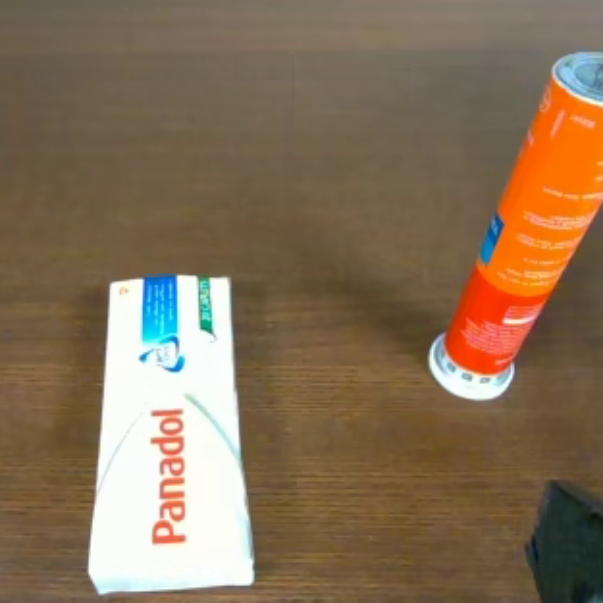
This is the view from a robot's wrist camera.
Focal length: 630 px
**Question:** If the white Panadol box seen at (172, 524) stays put, which way does the white cap seen at (476, 386) go to reach it, right or left?
**Answer:** Left

**Question:** When the white cap seen at (476, 386) is moved to the white Panadol box seen at (172, 524), is the motion up or down in the image?
**Answer:** Down

**Question:** Is the gripper opening of 10 cm too narrow to fit around the white Panadol box seen at (172, 524)? (yes/no)
**Answer:** No

